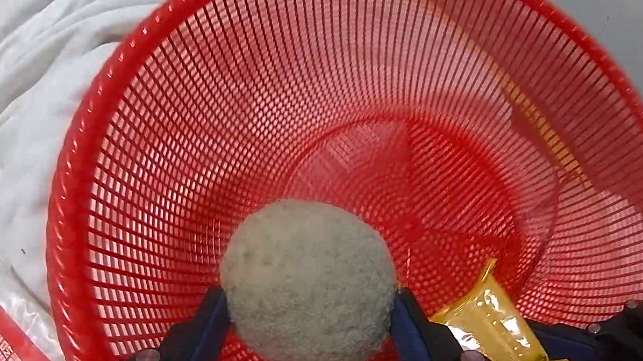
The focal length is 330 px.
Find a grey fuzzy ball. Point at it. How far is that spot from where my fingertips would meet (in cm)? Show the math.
Where the fingertips would meet: at (308, 291), depth ≈ 13.1 cm
Grey fuzzy ball: at (307, 273), depth ≈ 9.8 cm
Ahead = object depth − fingertip depth = 9.8 − 13.1 = -3.3 cm
Right of the fingertips ≈ 0.0 cm
Down from the fingertips ≈ -1.4 cm
Total distance = √(ahead² + right² + down²) = √((-3.3)² + 0.0² + (-1.4)²) = 3.6 cm
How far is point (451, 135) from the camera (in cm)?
22.9
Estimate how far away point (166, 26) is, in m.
0.137
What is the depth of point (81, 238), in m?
0.098
